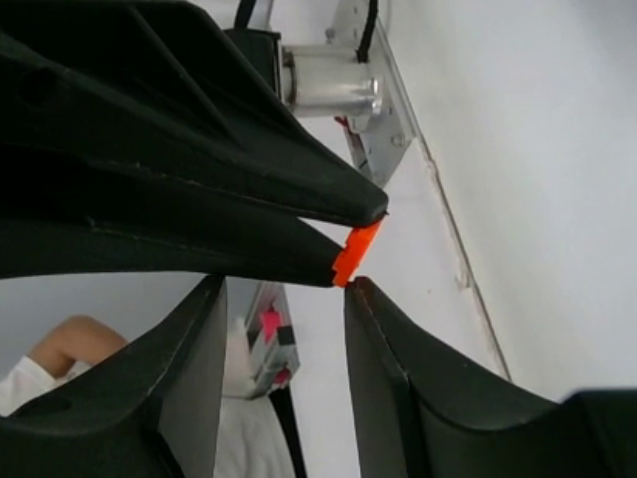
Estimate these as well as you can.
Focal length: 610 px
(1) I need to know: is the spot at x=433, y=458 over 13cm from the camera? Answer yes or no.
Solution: No
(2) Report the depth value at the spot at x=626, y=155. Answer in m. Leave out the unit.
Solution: 0.289
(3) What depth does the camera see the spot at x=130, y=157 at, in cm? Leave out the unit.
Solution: 12.3
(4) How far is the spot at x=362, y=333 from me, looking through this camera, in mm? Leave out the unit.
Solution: 118
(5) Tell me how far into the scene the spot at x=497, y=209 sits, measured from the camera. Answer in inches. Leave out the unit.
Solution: 15.6
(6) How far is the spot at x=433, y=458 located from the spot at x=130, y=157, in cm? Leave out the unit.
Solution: 8.8
